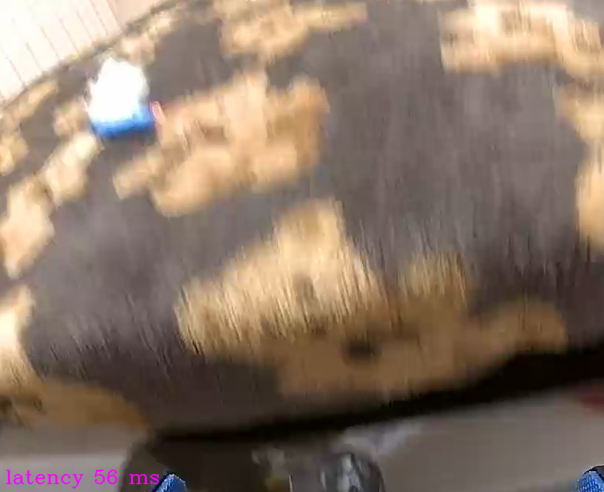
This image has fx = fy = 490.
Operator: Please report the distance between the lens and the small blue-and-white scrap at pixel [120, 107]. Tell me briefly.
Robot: Somewhere near 11.4 inches.
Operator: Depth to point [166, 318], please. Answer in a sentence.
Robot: It's roughly 6.8 inches from the lens.
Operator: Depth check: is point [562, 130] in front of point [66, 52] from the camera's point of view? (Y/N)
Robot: Y
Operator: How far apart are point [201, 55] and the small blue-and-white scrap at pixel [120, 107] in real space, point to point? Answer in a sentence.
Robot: It's about 4.0 inches.
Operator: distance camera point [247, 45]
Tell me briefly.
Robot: Roughly 13.4 inches.
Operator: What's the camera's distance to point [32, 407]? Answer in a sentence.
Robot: The camera is 8.8 inches from point [32, 407].
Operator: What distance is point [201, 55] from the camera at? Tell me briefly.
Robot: 14.3 inches.
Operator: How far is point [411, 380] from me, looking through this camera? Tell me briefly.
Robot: 7.8 inches from the camera.
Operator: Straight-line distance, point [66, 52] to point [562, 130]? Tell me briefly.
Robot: Best guess: 44.5 inches.
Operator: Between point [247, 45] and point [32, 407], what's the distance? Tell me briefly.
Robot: About 10.9 inches, straight-line.
